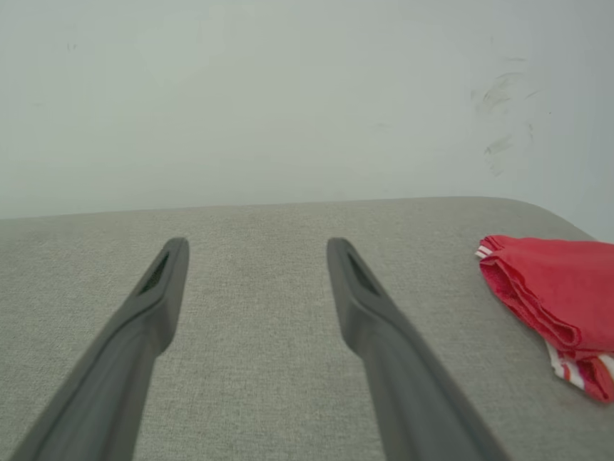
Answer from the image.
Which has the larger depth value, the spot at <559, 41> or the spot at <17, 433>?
the spot at <559, 41>
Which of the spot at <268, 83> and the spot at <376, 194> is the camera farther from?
the spot at <376, 194>
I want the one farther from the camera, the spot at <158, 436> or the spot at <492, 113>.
the spot at <492, 113>
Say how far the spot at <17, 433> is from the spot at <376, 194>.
64 centimeters
